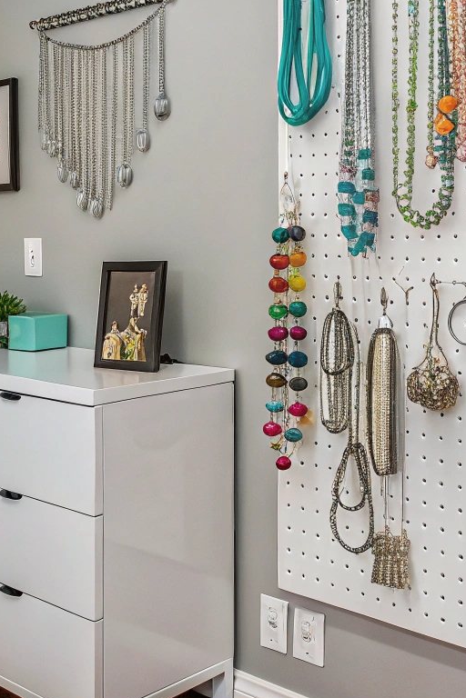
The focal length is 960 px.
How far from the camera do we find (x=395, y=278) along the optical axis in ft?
6.62

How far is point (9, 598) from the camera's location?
7.45ft

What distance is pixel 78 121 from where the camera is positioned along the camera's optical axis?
2695 mm

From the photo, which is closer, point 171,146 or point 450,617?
point 450,617

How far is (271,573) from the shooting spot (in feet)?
7.67

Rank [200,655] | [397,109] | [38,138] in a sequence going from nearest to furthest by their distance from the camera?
[397,109] → [200,655] → [38,138]

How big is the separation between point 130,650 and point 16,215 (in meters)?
1.42

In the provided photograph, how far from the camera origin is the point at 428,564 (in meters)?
2.02

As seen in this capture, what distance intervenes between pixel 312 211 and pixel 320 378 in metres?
0.38

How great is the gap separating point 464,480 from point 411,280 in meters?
0.42

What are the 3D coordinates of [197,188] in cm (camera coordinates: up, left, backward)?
(41, 9, -240)

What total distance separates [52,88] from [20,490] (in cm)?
123

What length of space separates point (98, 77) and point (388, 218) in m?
1.05

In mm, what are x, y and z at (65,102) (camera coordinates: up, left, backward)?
(721, 488, -2725)

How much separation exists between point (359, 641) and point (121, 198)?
1.28m

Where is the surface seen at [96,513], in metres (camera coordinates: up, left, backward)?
(-0.34, 0.29, -2.04)

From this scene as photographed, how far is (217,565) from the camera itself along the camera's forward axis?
7.71 ft

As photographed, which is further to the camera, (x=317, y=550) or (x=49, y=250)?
(x=49, y=250)

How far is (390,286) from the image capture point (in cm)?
203

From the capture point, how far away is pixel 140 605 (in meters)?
2.16

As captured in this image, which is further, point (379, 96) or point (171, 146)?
point (171, 146)

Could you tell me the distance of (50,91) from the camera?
9.11 feet

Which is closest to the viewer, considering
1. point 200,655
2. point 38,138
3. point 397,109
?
point 397,109
